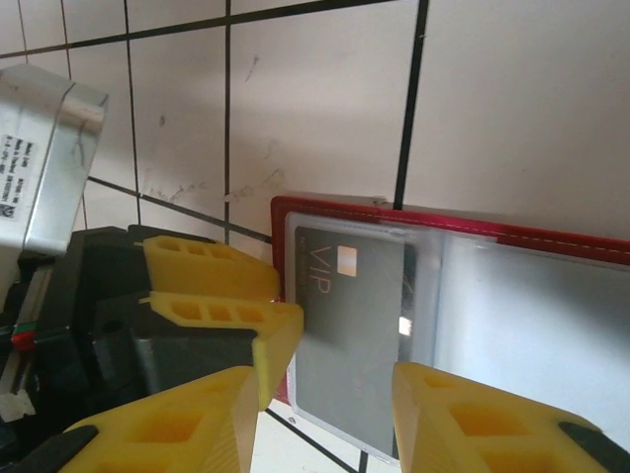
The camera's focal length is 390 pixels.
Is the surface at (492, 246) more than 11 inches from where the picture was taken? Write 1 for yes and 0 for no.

0

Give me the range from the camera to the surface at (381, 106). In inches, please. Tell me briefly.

Maybe 6 inches.

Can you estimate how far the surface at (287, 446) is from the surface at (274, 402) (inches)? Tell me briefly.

Close to 1 inch.

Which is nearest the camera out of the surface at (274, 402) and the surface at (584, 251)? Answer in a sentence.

The surface at (584, 251) sits closer.

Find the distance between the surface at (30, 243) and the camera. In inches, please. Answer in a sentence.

That's 4 inches.

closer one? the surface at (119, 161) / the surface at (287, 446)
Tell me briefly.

Going with the surface at (287, 446).

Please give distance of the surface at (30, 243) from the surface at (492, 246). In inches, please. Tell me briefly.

About 5 inches.

